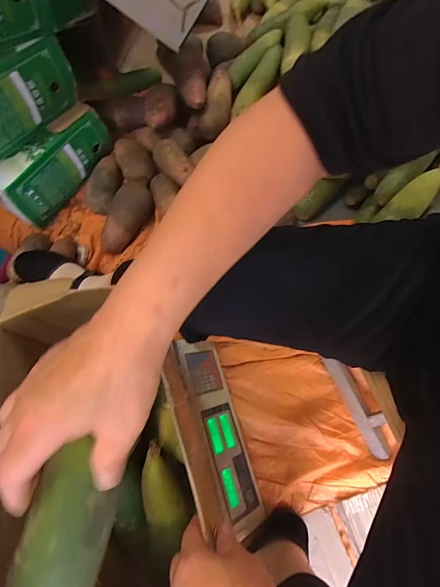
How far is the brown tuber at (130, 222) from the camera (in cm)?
72.6
